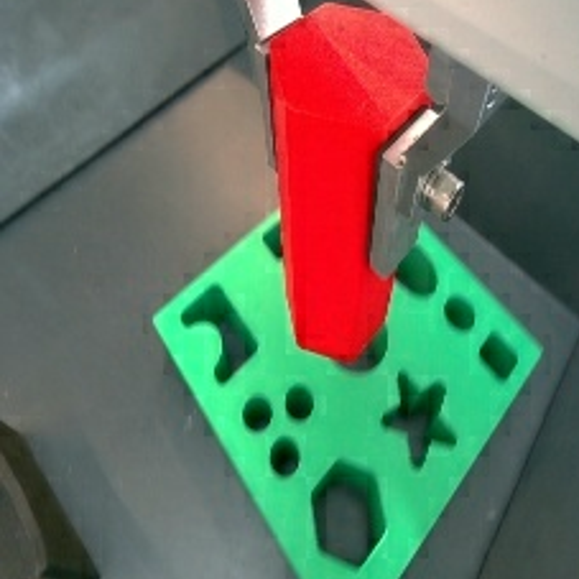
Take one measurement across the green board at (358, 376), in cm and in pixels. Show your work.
Actual size ≈ 23.0 cm
Opposite edges: (242, 479), (472, 278)
Apparent size = √((472 - 242)² + (479 - 278)²) = 305 px
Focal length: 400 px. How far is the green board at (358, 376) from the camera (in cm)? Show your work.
Depth = focal length · actual size / apparent size = 400 · 23.0 / 305 = 30.2 cm
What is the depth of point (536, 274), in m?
0.41
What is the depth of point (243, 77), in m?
0.53
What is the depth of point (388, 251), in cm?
12.9
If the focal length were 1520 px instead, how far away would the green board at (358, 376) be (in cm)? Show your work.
Depth = focal length · actual size / apparent size = 1520 · 23.0 / 305 = 114.6 cm
